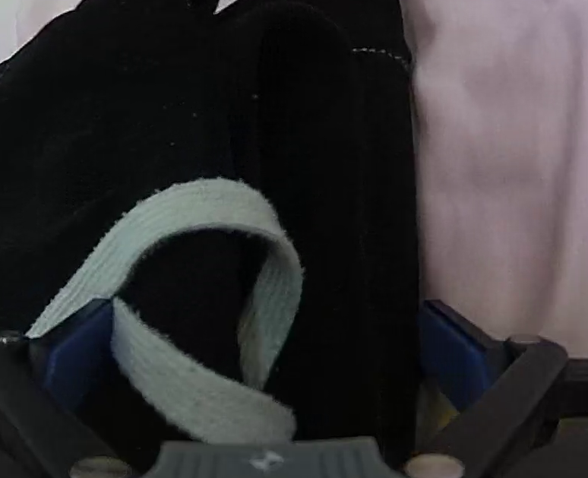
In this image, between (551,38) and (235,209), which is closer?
(235,209)

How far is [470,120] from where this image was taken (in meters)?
0.154

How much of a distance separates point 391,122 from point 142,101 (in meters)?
0.068

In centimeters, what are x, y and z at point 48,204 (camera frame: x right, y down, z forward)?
(-6.6, -0.8, 14.2)

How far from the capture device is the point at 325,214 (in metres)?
0.127

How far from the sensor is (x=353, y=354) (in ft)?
0.385

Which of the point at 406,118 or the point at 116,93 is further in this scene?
the point at 406,118

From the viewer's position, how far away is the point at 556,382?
8.1 cm

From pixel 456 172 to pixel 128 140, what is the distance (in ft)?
0.292

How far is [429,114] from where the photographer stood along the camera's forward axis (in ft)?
0.533

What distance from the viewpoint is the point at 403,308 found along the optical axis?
0.417 ft

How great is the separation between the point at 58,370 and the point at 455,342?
7.3cm

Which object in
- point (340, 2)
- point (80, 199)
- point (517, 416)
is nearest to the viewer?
point (517, 416)

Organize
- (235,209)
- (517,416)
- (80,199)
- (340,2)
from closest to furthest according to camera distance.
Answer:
(517,416) → (235,209) → (80,199) → (340,2)

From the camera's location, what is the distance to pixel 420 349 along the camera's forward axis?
12.3 centimetres

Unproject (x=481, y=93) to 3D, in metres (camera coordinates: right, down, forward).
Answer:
(0.054, -0.041, 0.153)

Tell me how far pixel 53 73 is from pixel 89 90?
0.059ft

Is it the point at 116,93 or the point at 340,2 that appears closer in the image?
the point at 116,93

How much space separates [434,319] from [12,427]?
8.5cm

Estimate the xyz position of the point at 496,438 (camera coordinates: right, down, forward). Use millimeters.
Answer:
(26, 26, 66)

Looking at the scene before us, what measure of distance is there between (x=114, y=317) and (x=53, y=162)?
0.055 meters

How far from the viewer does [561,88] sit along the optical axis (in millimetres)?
135

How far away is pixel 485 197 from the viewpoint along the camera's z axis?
5.81 inches
